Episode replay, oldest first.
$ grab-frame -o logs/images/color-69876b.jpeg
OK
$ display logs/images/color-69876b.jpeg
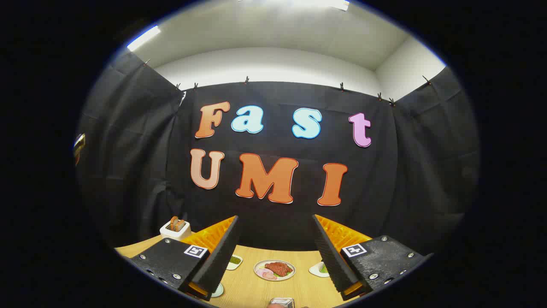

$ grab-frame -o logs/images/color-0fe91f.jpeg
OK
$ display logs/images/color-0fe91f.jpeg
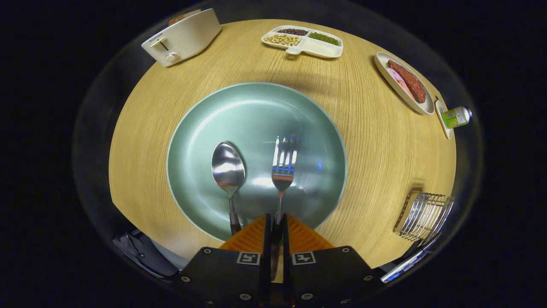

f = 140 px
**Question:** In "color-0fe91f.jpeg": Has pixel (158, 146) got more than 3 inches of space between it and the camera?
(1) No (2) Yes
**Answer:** 2

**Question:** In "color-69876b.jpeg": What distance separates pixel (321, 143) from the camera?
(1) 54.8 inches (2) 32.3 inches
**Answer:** 2

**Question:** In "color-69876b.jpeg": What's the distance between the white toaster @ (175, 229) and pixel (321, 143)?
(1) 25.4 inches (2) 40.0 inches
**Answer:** 2

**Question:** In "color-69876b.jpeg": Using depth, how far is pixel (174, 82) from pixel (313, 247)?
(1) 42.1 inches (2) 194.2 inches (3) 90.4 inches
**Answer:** 3

